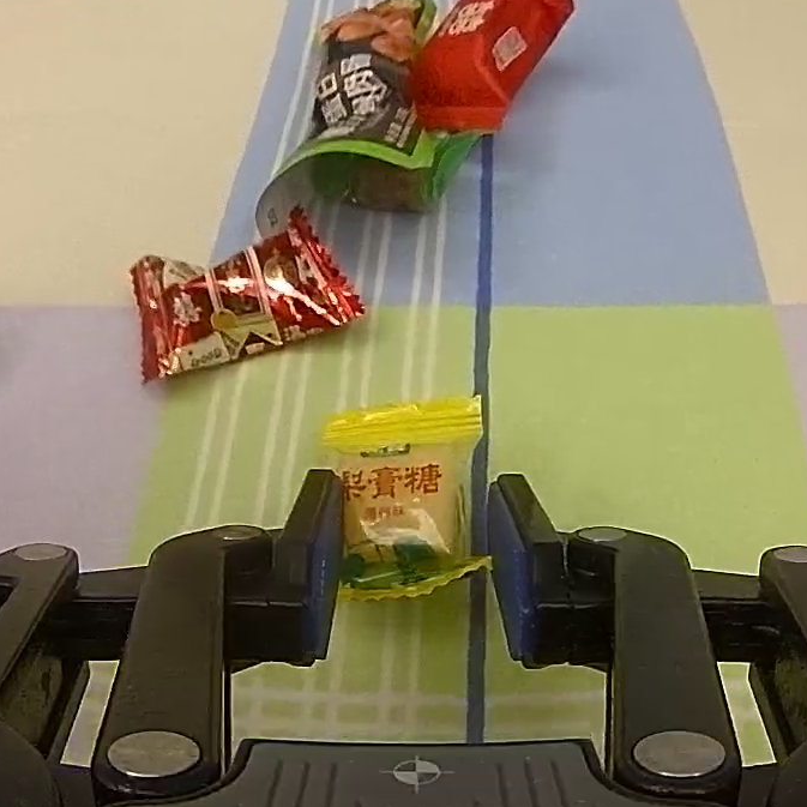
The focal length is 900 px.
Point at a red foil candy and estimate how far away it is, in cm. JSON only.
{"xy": [281, 291], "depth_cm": 21.5}
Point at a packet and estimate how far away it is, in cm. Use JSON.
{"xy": [401, 459], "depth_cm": 15.2}
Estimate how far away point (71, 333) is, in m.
0.221
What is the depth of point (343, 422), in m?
0.158
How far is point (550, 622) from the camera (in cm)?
9.3
